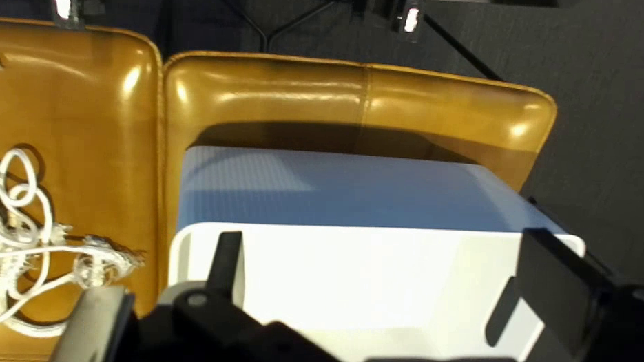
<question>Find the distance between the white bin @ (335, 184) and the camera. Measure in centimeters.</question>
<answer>48.2 cm</answer>
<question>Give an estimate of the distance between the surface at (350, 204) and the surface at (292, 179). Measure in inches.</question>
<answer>2.5 in</answer>
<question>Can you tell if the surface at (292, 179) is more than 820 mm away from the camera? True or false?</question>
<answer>false</answer>
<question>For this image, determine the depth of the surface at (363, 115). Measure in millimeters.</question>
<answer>564 mm</answer>
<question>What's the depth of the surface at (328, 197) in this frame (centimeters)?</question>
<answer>45.5 cm</answer>
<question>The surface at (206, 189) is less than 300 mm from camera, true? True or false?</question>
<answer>false</answer>
